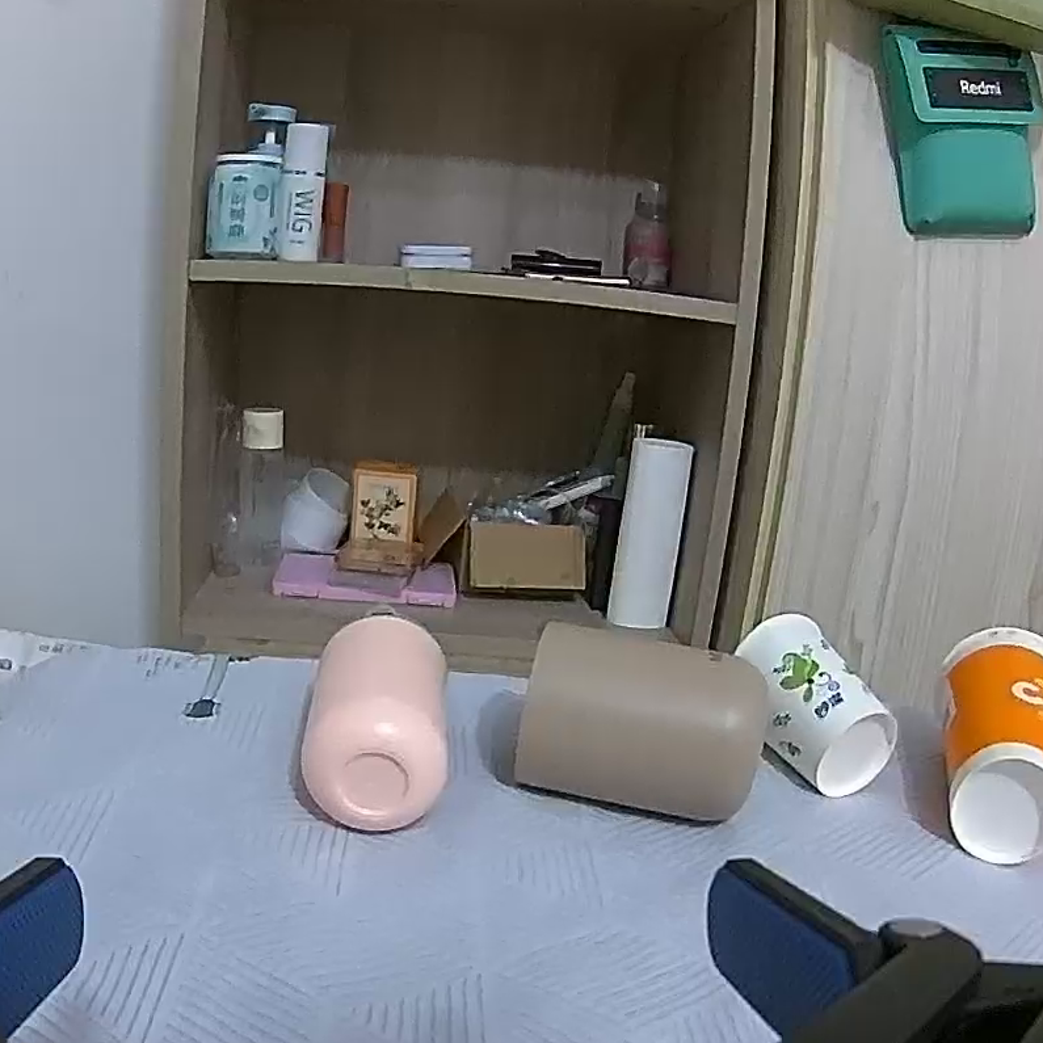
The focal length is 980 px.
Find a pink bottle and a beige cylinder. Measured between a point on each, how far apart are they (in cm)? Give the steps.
Pink bottle: pixel (375, 714), depth ≈ 38.5 cm
Beige cylinder: pixel (631, 720), depth ≈ 40.2 cm
Gap across the image ≈ 10.7 cm
Depth gap = 40.2 - 38.5 = 1.7 cm
Distance = √(gap across the image² + depth gap²) = √(10.7² + 1.7²) = 10.8 cm
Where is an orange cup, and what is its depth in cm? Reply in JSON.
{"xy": [1010, 685], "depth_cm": 42.8}
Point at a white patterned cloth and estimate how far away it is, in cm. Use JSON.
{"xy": [274, 968], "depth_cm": 30.9}
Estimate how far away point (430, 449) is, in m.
1.073
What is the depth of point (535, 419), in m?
1.057
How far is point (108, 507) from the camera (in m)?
1.185
